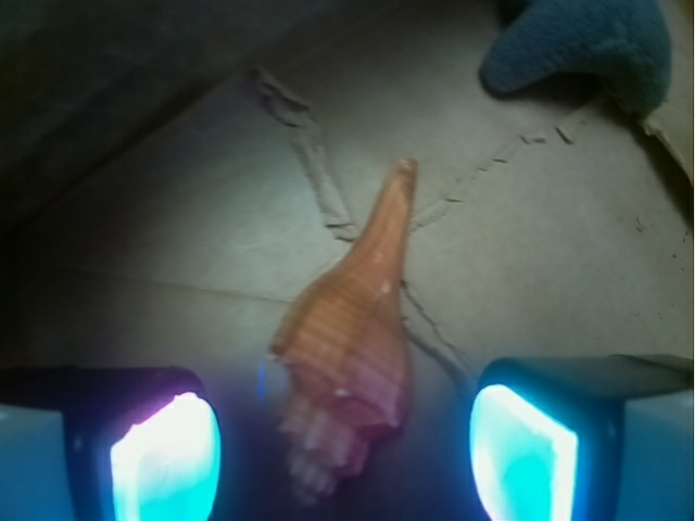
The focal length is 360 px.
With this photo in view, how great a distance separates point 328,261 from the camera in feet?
0.447

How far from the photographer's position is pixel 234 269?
138 millimetres

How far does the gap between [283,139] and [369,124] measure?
36 millimetres

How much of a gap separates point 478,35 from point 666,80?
0.254ft

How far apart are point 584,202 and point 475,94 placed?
0.063 metres

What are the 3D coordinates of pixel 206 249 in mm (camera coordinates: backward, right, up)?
(-139, -48, 6)

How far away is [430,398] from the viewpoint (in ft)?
0.415

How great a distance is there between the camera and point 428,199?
14.0 cm

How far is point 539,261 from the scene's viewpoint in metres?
0.135

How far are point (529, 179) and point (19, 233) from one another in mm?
213

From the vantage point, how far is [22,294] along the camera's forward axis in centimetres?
13.8

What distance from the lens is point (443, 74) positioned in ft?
0.489

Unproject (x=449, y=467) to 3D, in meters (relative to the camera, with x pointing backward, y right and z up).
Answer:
(-0.123, 0.042, -0.071)

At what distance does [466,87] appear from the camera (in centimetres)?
14.8

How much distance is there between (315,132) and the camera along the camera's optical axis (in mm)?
146

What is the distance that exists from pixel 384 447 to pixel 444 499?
28mm

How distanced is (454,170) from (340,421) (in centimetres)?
10.3

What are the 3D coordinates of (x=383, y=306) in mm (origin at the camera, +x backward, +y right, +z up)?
(-120, 18, -14)
